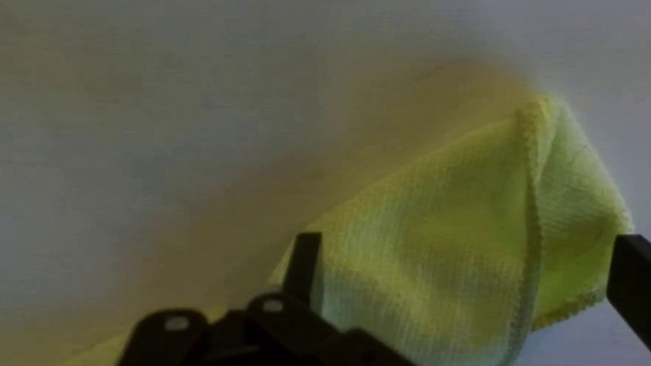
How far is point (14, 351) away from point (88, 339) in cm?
3.1

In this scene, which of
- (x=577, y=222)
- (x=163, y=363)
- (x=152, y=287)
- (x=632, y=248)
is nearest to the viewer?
(x=163, y=363)

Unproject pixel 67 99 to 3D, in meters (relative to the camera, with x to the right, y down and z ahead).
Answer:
(-0.087, -0.029, 0.190)

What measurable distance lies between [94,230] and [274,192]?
0.068 metres

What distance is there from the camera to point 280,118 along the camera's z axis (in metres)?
0.187

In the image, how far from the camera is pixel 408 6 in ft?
0.569

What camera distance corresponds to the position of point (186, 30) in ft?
0.591

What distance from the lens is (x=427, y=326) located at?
0.575ft

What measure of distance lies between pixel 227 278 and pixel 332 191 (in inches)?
2.09

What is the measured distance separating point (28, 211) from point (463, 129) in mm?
159

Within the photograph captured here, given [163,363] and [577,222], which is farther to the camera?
[577,222]

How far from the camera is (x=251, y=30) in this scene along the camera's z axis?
0.587ft

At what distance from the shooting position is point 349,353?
0.092 m

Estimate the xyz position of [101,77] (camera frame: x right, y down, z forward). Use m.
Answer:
(-0.075, -0.036, 0.187)

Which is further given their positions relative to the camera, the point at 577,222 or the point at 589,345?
the point at 589,345

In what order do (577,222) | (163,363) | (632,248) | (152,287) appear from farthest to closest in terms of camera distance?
1. (152,287)
2. (577,222)
3. (632,248)
4. (163,363)

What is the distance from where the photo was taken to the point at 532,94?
17.9cm

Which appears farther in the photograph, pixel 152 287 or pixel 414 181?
pixel 152 287

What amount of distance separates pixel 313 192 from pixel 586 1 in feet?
0.369

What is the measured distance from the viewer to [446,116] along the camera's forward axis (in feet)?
0.602

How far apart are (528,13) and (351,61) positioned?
60 millimetres

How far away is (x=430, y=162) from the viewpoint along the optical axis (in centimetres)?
17.9

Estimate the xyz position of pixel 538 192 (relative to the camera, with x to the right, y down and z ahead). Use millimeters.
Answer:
(67, 3, 164)
